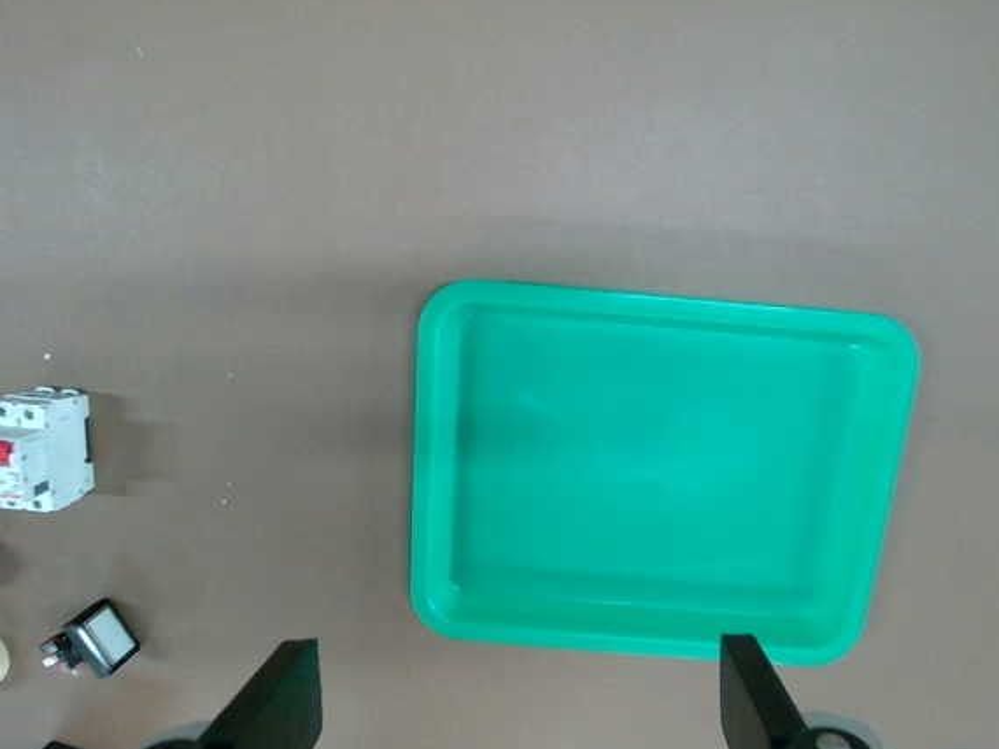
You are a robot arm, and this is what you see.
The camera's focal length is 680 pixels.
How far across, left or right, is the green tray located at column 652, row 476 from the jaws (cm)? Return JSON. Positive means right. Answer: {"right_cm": 7.8}
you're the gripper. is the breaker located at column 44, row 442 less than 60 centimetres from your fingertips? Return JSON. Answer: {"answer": true}
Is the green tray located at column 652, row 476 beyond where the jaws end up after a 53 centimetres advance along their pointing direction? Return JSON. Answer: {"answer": false}
